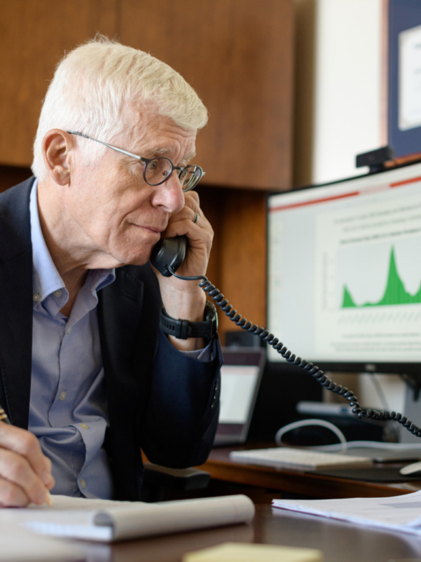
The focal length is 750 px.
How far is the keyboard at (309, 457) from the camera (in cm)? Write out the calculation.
Opposite edges: (230, 452), (369, 466)
Real size ≈ 26.5 cm
Apparent size = √((369 - 230)² + (466 - 452)²) = 140 px
Distance = focal length · real size / apparent size = 750 · 26.5 / 140 = 142.0 cm
